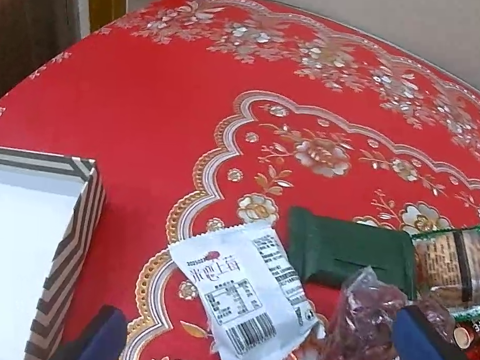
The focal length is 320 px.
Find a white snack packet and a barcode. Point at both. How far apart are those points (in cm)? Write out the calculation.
White snack packet: at (258, 309), depth ~ 15.1 cm
Barcode: at (247, 335), depth ~ 14.4 cm
Offset in the image plane ~ 1.2 cm
Depth offset = 15.1 - 14.4 = 0.7 cm
Straight-line distance = sqrt(offset in the image plane**2 + depth offset**2) = sqrt(1.2**2 + 0.7**2) = 1.4 cm
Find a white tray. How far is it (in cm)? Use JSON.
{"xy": [4, 241], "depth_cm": 15.3}
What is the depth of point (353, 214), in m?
0.226
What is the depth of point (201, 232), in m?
0.192
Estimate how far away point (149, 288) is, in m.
0.165
